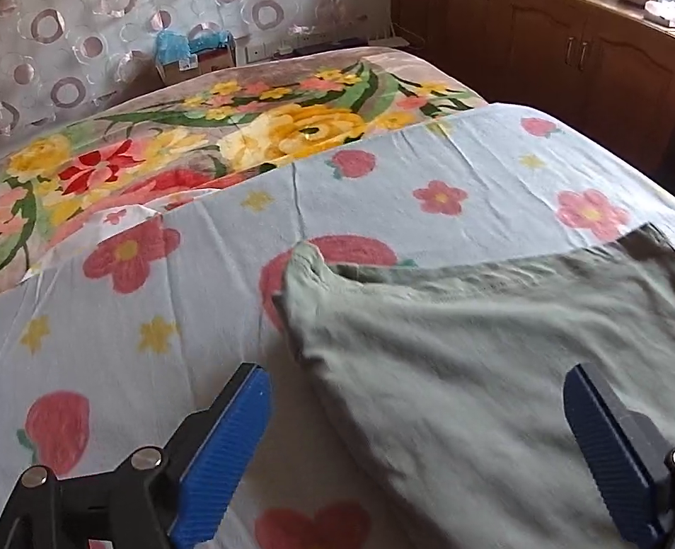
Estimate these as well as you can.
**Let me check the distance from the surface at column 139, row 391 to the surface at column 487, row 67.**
164.0 cm

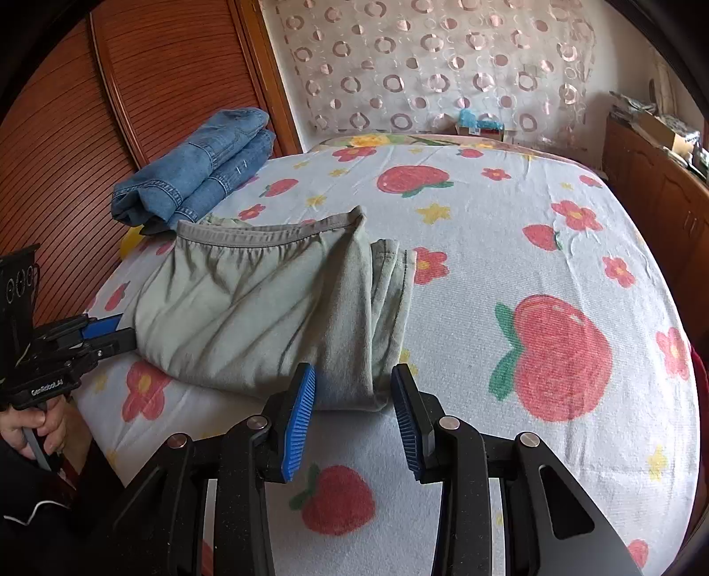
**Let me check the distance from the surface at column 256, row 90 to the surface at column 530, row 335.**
134.9 cm

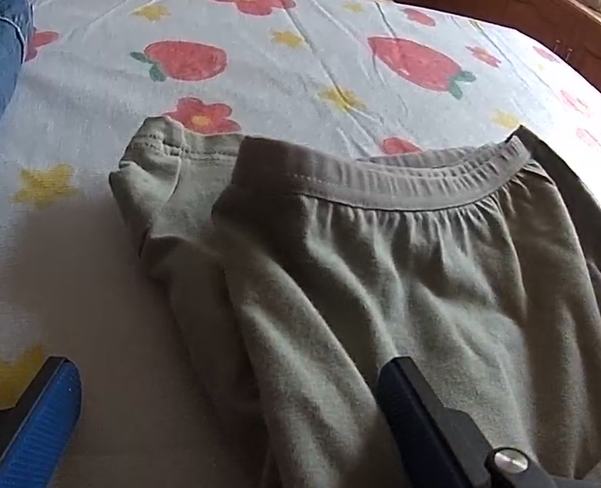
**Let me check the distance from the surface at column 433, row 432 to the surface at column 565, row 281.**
11.2 cm

